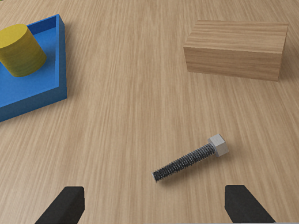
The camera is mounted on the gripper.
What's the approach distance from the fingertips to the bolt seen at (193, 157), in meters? 0.079 m along the approach axis.
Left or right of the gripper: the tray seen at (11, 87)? Pretty sure it's left.
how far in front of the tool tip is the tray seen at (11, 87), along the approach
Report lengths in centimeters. The tray seen at (11, 87) is 21.7 cm ahead.
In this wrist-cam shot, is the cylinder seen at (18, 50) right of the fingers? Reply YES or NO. NO.
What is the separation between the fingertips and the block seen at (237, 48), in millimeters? The gap is 167 mm.
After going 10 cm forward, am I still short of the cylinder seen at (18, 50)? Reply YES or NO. YES.
